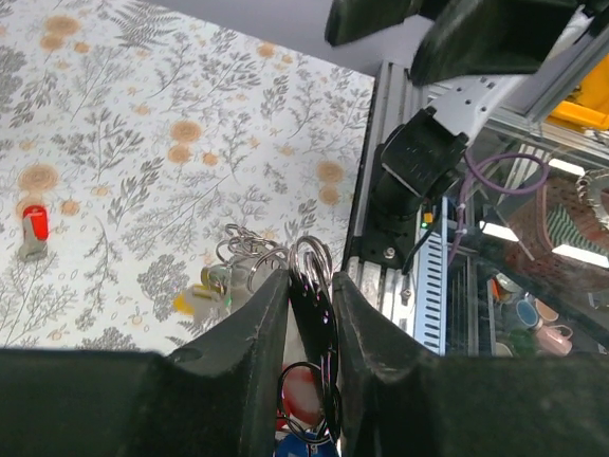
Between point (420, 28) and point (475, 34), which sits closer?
point (475, 34)

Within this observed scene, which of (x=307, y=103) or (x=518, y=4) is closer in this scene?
(x=518, y=4)

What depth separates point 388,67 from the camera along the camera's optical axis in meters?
0.73

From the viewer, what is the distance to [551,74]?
679 millimetres

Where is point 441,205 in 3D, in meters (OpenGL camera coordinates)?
(0.198, 0.033, -0.588)

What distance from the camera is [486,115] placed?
0.43 m

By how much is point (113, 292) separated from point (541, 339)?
511mm

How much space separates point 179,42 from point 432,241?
0.49m

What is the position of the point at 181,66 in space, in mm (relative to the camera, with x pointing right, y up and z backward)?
(-185, 244, -618)

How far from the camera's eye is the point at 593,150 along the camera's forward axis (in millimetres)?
741

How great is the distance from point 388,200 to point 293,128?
18.4 centimetres

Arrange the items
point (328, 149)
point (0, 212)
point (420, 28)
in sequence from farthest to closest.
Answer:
point (420, 28) > point (328, 149) > point (0, 212)

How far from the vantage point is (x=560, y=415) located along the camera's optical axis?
0.03 metres

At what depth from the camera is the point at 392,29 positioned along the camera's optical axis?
2.261 ft

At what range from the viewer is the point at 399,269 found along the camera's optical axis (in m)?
0.51

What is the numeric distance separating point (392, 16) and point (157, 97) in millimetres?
508

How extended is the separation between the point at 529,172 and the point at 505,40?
0.60m

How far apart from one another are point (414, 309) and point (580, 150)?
0.51 meters

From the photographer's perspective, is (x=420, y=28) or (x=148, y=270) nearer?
(x=148, y=270)

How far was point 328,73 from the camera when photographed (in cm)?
68.3

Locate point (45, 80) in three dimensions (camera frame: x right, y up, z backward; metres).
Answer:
(-0.344, 0.196, -0.550)

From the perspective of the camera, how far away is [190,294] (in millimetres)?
444

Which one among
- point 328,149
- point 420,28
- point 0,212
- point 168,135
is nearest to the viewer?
point 0,212
